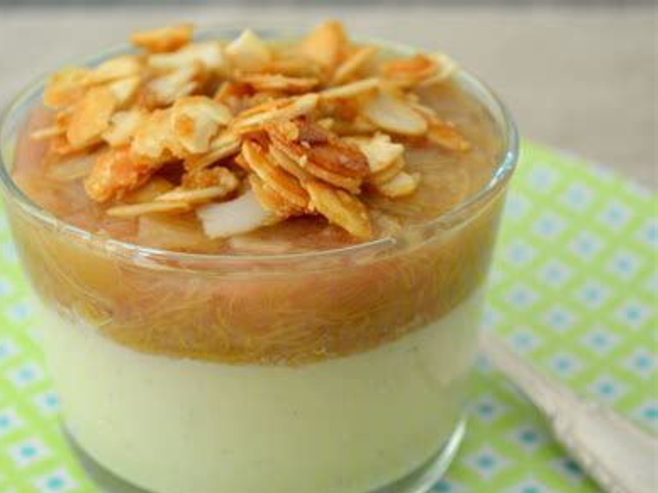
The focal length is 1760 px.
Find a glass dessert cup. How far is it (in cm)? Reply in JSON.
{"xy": [260, 363], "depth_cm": 27.8}
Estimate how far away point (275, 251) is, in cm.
27.1
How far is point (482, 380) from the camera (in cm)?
35.0
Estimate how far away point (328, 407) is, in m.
0.287
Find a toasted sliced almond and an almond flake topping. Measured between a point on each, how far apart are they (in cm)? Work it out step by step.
Toasted sliced almond: pixel (321, 153), depth ≈ 27.8 cm
Almond flake topping: pixel (246, 129), depth ≈ 28.2 cm
Gap in the image plane ≈ 1.3 cm
Depth gap = 28.2 - 27.8 = 0.4 cm
Straight-line distance = sqrt(gap in the image plane^2 + depth gap^2) = sqrt(1.3^2 + 0.4^2) = 1.4 cm
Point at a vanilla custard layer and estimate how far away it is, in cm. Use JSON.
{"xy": [263, 414], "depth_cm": 28.6}
